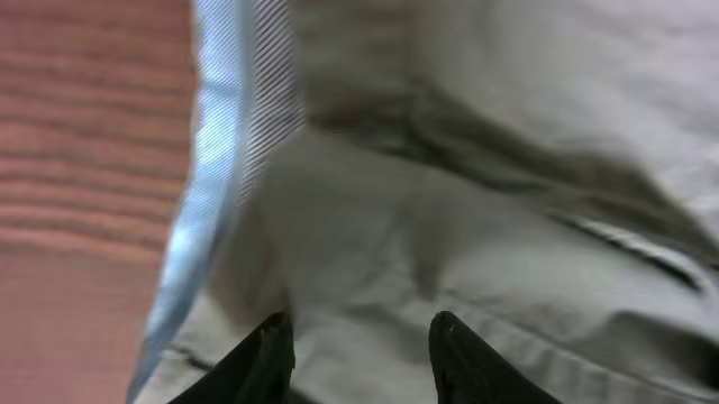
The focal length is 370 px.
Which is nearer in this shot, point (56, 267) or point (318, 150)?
point (318, 150)

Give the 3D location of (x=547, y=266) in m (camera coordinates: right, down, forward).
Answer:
(0.078, 0.027, 0.151)

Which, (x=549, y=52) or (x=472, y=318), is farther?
(x=472, y=318)

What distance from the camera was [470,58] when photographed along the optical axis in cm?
13.0

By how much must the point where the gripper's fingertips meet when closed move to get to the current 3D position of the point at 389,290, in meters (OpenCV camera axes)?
(0.012, 0.001, 0.051)

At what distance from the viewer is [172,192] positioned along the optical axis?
5.70 inches

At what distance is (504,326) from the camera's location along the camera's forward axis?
0.160 meters

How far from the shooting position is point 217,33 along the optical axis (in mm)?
124

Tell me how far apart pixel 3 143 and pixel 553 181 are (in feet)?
0.694

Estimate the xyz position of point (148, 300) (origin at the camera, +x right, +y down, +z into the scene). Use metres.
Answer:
(-0.095, 0.044, 0.161)

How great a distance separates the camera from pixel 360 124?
13.6 centimetres

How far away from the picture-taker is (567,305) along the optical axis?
0.157 m

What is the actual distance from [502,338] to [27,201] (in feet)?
0.677

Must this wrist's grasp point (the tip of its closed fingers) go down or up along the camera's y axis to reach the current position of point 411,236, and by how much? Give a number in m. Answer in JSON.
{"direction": "up", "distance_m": 0.020}

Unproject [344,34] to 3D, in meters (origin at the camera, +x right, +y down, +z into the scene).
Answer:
(-0.006, -0.058, 0.126)

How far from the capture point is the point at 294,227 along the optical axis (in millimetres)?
137

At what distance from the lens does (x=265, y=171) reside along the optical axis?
13.4cm

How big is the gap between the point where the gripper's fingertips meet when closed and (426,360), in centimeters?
7.3

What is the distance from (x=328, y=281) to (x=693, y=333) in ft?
0.562

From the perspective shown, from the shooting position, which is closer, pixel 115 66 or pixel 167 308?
pixel 115 66

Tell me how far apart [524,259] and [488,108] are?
6.4cm

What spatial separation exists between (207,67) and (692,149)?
188 millimetres

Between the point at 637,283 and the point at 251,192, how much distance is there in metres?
0.166

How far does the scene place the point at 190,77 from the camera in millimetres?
130

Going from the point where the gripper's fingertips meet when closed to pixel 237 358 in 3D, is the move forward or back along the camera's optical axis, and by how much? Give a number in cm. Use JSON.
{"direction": "back", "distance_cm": 2.8}
